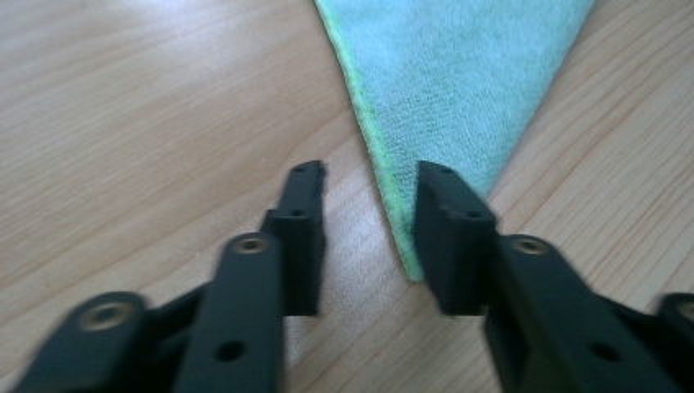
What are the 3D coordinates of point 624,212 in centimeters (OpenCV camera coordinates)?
(9.5, 0.5, 12.1)

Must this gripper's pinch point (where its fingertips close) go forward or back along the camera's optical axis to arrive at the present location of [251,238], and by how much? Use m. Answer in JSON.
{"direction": "back", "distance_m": 0.033}

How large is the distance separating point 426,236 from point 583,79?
4.63 inches

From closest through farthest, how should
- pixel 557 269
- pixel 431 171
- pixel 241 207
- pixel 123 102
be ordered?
pixel 557 269, pixel 431 171, pixel 241 207, pixel 123 102

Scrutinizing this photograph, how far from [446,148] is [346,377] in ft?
0.253

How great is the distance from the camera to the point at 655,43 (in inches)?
6.36

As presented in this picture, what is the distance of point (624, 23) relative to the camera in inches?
6.61

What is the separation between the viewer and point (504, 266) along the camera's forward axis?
0.219 feet

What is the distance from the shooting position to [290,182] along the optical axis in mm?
93

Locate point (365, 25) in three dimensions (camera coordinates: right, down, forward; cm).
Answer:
(0.8, -7.8, 16.0)

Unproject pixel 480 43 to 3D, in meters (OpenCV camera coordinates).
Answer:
(0.056, -0.064, 0.147)

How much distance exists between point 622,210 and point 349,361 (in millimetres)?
105

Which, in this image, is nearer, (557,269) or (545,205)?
(557,269)

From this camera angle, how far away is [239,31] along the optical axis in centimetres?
16.3

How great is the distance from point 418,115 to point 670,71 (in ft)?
0.394

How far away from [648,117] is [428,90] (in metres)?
0.091

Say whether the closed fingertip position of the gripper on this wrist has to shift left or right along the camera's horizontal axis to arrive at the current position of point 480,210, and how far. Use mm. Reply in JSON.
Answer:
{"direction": "right", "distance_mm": 24}

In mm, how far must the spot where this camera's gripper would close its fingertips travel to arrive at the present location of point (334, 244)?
23

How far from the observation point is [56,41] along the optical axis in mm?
159

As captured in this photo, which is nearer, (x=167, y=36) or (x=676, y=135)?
(x=676, y=135)

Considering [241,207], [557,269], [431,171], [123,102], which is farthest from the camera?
[123,102]

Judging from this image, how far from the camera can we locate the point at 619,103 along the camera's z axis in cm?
14.4

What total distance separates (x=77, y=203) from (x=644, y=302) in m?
0.186

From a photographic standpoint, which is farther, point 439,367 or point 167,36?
point 167,36

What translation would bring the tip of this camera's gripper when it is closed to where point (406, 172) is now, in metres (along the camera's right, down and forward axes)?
(0.014, -0.003, 0.007)

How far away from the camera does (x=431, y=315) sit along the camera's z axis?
0.344 feet

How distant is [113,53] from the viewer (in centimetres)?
15.6
